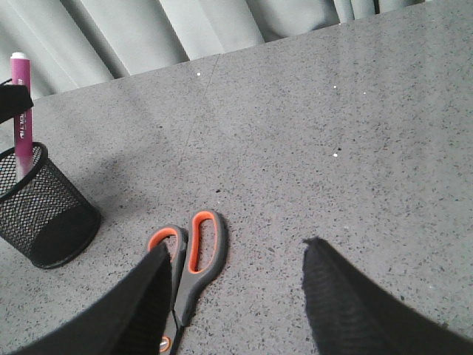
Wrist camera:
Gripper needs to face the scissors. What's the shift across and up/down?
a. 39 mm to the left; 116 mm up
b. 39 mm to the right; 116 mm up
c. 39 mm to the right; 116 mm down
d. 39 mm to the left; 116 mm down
d
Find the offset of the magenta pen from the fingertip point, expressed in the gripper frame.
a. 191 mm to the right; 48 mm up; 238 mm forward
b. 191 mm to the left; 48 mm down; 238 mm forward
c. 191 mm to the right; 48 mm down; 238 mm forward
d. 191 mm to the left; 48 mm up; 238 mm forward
d
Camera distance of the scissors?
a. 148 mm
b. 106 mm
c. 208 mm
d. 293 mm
d
